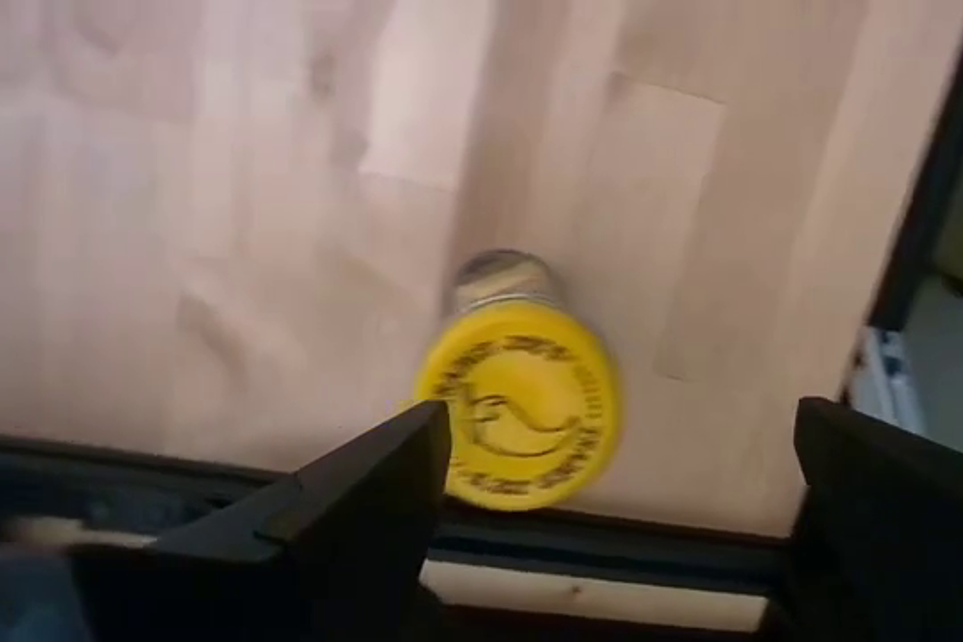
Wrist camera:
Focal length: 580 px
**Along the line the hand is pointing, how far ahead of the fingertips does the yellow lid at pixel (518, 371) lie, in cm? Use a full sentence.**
In the pointing direction, the distance still to close between the jaws and the yellow lid at pixel (518, 371) is 1.9 cm.

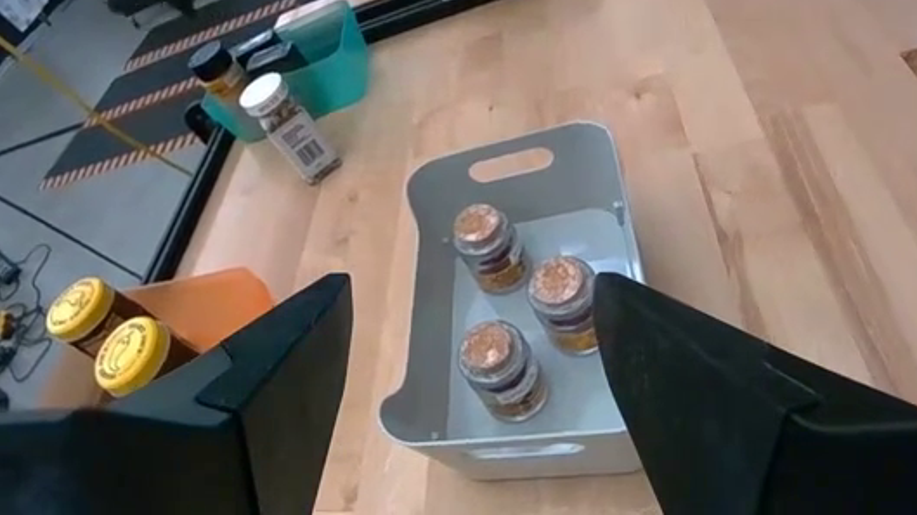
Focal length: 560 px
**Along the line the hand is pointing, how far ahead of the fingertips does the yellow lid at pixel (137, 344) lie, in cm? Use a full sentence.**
In the pointing direction, the distance still to close between the jaws and the yellow lid at pixel (137, 344) is 20.1 cm.

